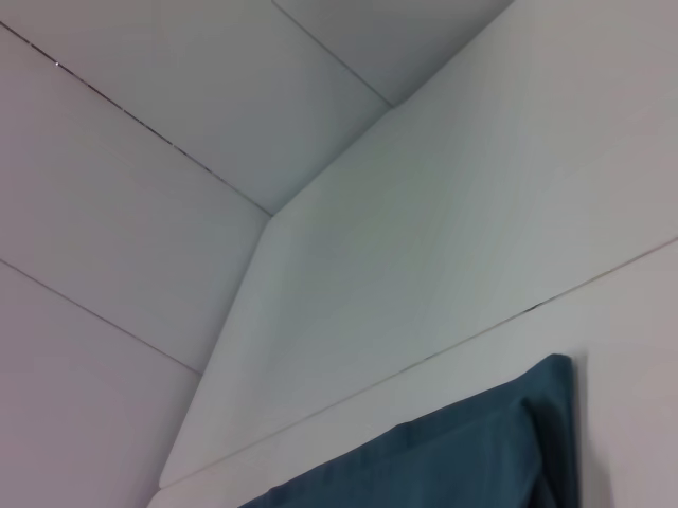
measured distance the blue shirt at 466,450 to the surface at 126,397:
70 centimetres
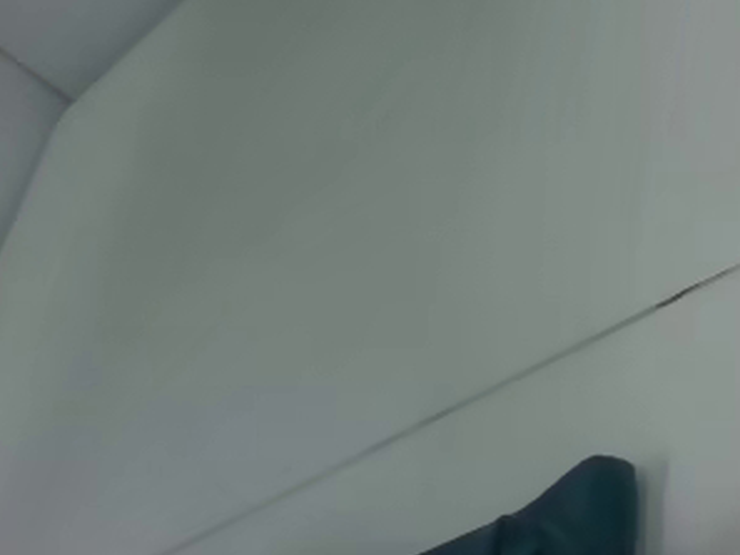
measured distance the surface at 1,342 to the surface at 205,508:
46 centimetres
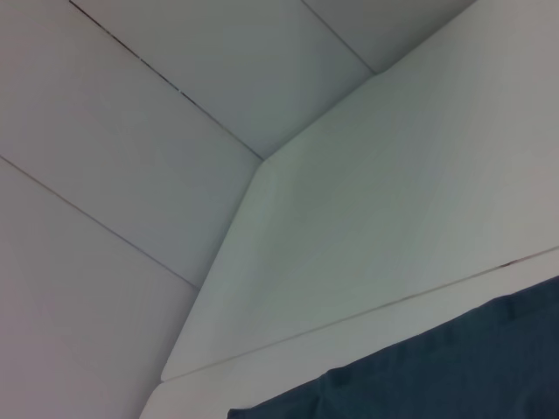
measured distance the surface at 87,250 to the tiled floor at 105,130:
25 centimetres
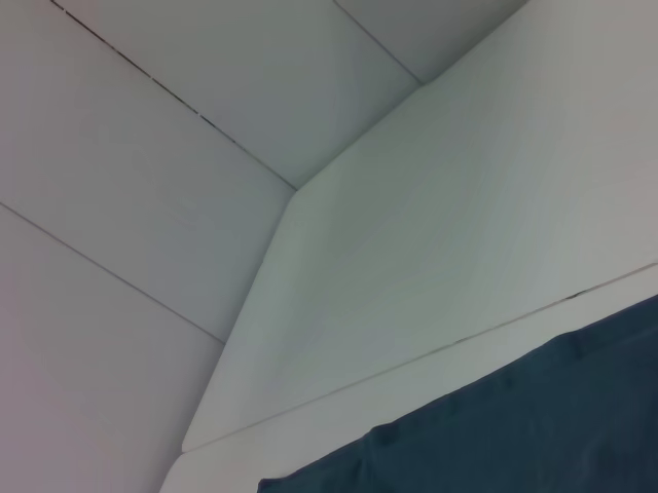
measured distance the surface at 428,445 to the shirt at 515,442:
9 centimetres
